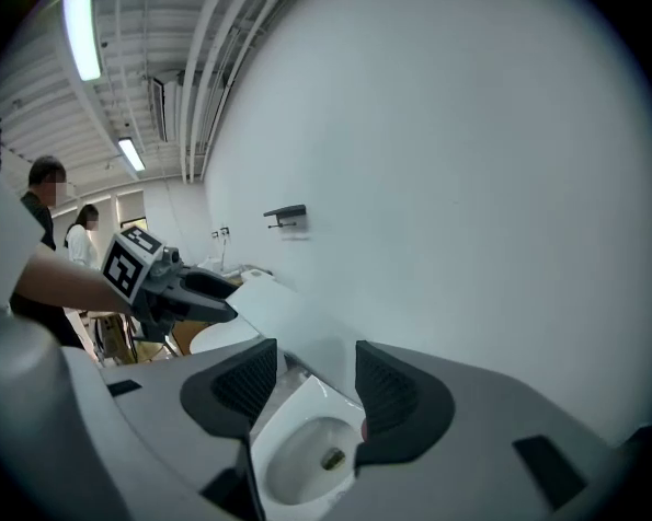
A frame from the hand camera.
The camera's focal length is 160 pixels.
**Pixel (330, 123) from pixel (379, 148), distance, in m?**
It's about 0.264 metres.

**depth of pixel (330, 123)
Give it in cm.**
The camera is 55.2 centimetres from pixel (330, 123).

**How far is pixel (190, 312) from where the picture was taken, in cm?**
Somewhere near 16.2 centimetres.

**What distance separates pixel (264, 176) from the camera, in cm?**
101.7 centimetres or so.

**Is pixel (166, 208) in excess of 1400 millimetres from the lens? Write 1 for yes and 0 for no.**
1

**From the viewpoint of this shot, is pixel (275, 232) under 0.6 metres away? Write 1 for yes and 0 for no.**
0

